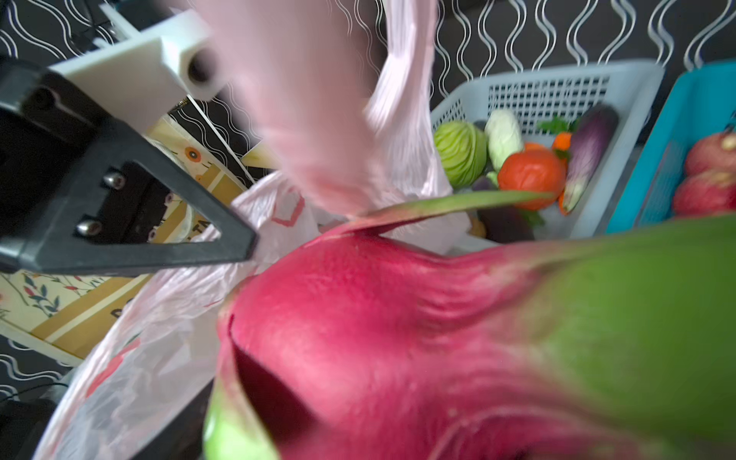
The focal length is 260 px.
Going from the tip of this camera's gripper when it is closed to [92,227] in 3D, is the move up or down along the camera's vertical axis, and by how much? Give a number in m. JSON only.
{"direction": "up", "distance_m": 0.049}

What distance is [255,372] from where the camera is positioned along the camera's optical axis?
0.060m

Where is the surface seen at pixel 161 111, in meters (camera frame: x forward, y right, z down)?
(0.149, -0.112, -0.061)

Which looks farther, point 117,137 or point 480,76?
point 480,76

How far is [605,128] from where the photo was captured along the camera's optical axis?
12.88 inches

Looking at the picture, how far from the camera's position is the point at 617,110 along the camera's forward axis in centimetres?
34.5

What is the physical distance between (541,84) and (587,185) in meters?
0.194

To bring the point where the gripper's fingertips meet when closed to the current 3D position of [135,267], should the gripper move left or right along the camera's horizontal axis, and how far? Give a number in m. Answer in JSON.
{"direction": "left", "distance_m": 0.094}

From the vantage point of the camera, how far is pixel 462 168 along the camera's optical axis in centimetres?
38.3

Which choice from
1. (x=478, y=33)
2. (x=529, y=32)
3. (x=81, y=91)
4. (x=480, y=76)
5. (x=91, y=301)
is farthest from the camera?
(x=480, y=76)

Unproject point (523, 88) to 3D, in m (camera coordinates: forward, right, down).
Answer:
(0.430, 0.283, -0.211)

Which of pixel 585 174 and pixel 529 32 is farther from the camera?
pixel 529 32

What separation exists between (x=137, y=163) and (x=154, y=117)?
0.046 meters

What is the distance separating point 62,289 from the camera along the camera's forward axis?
0.325m

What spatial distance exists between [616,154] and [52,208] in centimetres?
41.0

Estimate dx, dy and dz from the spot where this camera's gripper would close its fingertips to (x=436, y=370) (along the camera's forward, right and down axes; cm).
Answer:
(-3.4, 2.0, -1.8)

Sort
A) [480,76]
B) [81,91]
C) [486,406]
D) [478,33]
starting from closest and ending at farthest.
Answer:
[486,406] < [81,91] < [478,33] < [480,76]

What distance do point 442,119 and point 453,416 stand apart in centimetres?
47.3

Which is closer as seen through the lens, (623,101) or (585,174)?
(585,174)

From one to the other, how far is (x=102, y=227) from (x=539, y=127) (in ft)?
1.823

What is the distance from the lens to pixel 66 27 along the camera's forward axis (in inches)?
17.66

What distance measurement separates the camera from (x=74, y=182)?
0.108 metres

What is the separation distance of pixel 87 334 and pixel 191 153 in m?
0.285

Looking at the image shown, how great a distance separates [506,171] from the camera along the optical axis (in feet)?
1.094

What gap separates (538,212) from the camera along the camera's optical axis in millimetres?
347

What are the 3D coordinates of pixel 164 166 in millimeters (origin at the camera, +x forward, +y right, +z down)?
(120, -89, -25)

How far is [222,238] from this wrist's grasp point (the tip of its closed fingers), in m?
0.082
